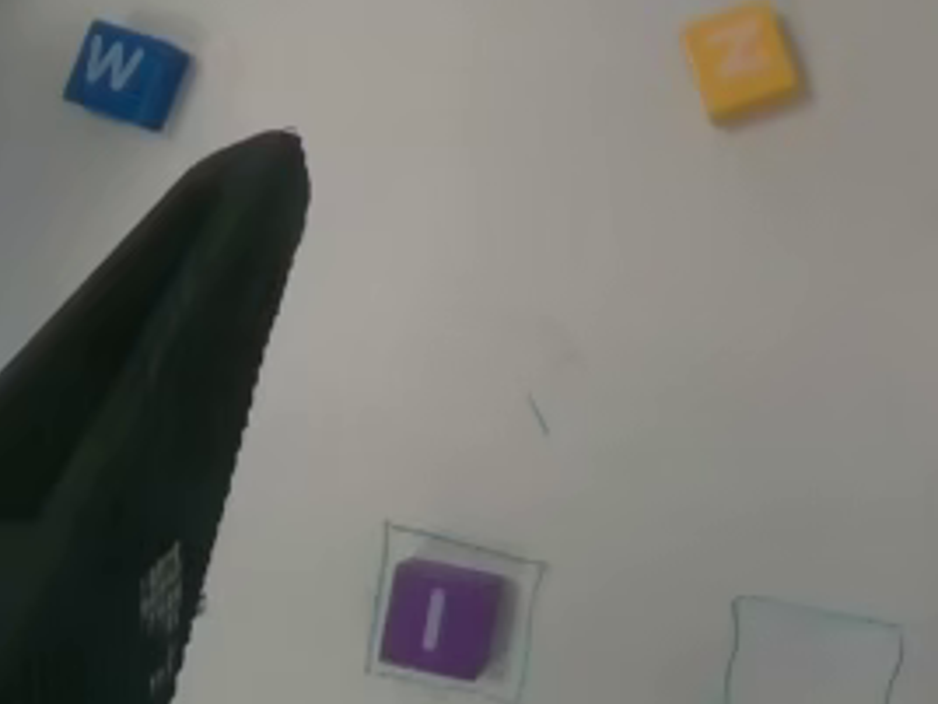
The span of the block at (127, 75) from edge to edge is 33 mm.
